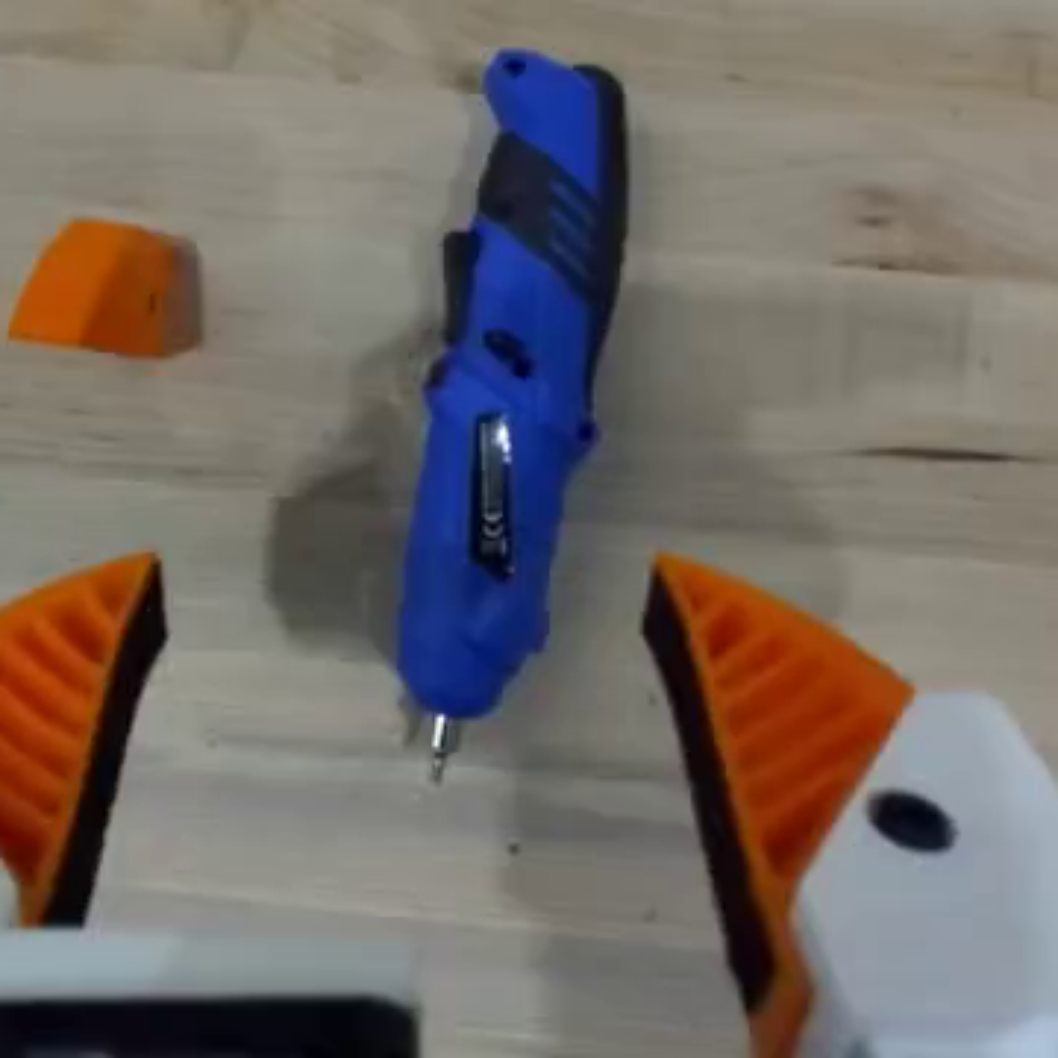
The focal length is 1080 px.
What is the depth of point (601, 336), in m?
0.334
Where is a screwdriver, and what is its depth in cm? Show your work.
Position in the image: (515, 412)
Endpoints: (452, 746), (565, 65)
Size in pixels = sqrt((565 - 452)^2 + (746 - 65)^2) = 690 px
Actual size: about 22.0 cm
Depth = focal length * actual size / size in pixels = 1080 * 22.0 / 690 = 34.4 cm
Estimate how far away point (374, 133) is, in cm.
35.8
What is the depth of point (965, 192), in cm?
35.3
